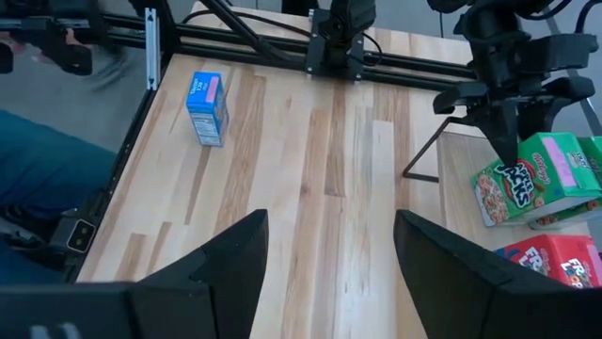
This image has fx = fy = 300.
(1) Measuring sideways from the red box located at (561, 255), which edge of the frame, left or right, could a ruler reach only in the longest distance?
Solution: Left.
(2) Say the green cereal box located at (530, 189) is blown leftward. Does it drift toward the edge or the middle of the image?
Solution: The middle.
